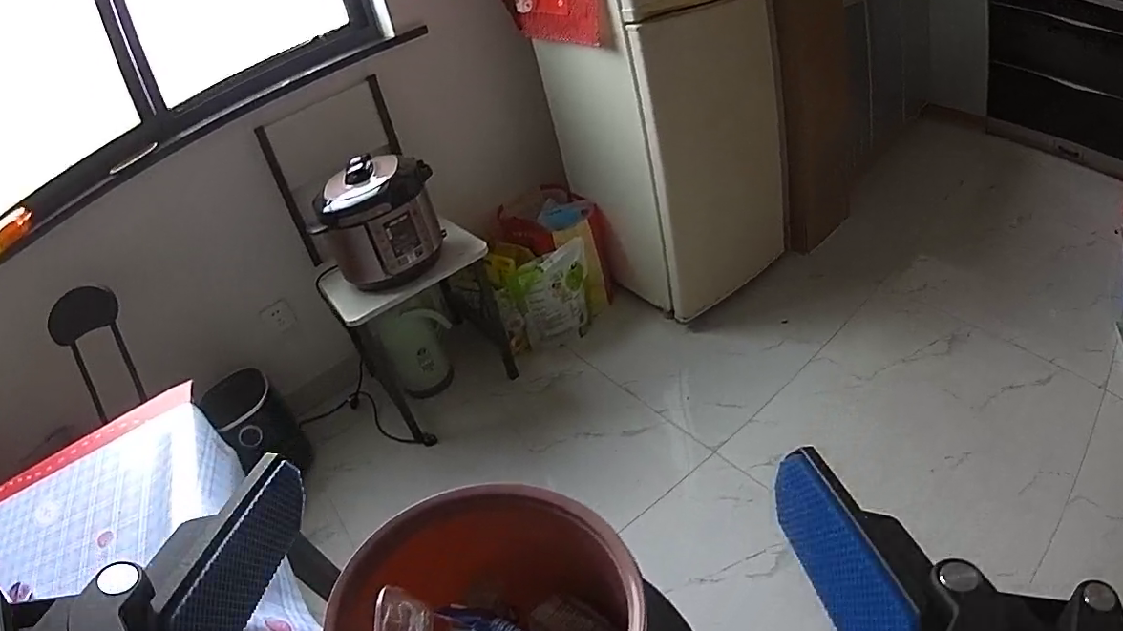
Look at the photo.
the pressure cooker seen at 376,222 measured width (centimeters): 28.4
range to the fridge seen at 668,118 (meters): 1.305
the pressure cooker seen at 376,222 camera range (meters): 1.244
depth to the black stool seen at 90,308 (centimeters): 108.3
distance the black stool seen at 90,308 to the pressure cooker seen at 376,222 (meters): 0.737
